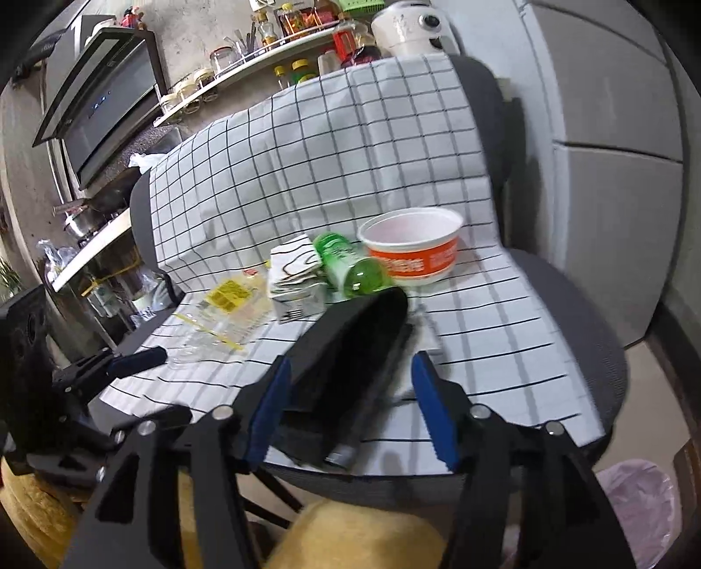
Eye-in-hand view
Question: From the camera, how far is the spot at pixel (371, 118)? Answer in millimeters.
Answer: Approximately 348 mm

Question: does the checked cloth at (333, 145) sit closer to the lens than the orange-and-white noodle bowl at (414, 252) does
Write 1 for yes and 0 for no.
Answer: 0

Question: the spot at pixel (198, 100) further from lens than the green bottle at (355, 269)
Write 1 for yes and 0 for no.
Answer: 1

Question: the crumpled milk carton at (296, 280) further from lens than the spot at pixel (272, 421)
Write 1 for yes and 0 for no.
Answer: 1

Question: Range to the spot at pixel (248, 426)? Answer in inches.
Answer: Approximately 3 in

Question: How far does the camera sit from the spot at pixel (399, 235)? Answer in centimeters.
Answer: Approximately 41 cm

